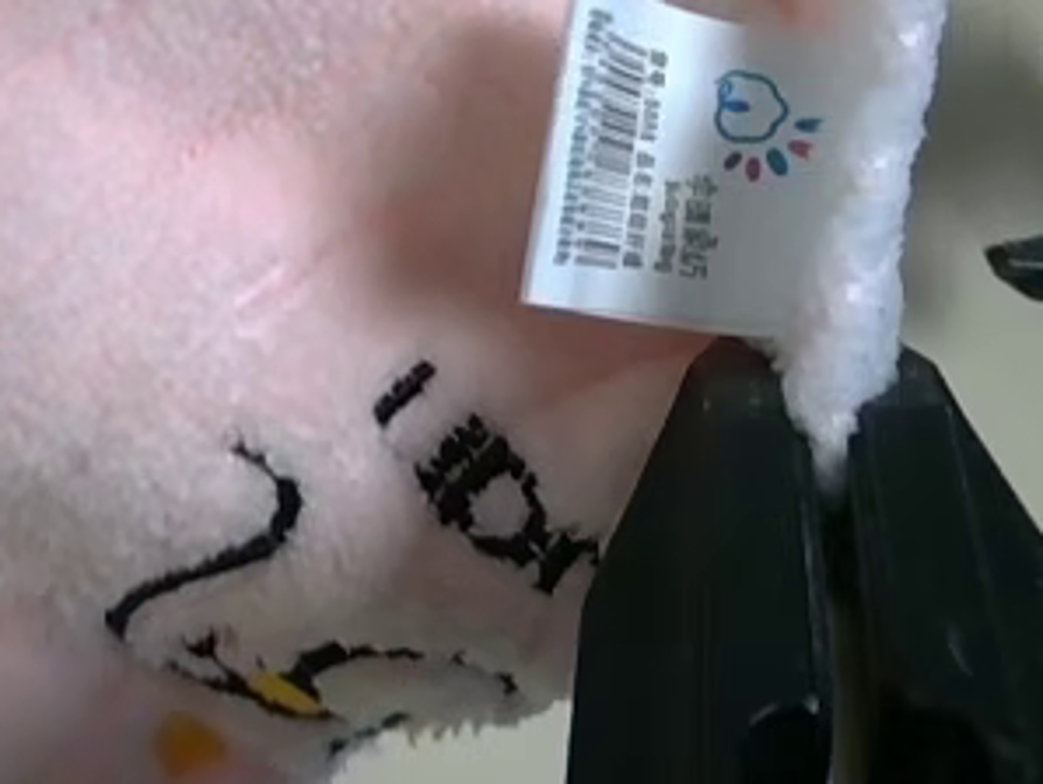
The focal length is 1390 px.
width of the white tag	0.02 m
